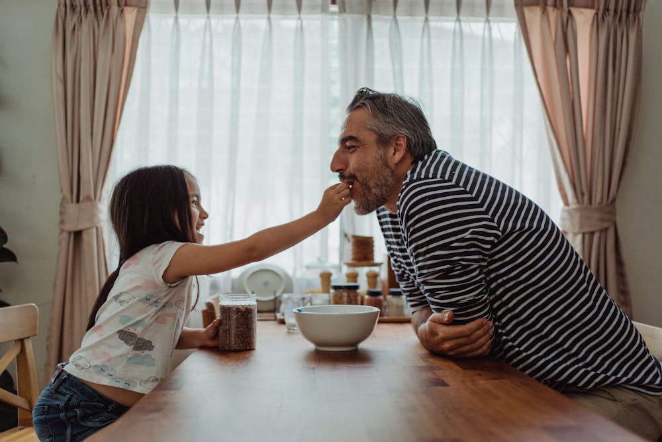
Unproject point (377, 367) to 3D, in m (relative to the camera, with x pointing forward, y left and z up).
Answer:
(1.21, -0.10, -0.31)

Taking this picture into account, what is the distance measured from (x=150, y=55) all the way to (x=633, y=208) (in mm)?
2682

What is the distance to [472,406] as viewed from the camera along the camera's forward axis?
903 millimetres

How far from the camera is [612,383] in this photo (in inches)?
50.7

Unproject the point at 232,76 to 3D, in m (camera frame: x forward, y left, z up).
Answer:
(3.00, 0.52, 0.75)

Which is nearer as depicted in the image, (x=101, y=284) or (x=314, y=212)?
(x=314, y=212)

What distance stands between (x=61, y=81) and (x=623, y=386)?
2814mm

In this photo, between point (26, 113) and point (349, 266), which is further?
point (26, 113)

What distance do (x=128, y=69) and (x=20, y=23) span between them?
0.69 meters

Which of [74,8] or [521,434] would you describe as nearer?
[521,434]

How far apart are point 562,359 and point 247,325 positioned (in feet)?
2.41

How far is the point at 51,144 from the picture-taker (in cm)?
306

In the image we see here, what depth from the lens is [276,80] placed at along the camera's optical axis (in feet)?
9.92

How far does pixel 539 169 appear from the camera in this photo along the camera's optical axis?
305 cm

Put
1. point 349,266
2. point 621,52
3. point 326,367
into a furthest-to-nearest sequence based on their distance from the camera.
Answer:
point 621,52 > point 349,266 > point 326,367

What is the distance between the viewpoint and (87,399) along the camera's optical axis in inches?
54.1

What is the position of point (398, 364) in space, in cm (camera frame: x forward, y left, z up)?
(124, -15, -31)

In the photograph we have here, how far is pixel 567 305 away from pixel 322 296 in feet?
2.89

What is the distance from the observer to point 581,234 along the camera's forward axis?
294cm

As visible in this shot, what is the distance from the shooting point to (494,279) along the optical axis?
1.31 m

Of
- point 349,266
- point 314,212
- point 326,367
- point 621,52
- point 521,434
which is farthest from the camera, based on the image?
point 621,52

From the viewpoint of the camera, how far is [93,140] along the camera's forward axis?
2.89 meters

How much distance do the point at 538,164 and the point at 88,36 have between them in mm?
2425
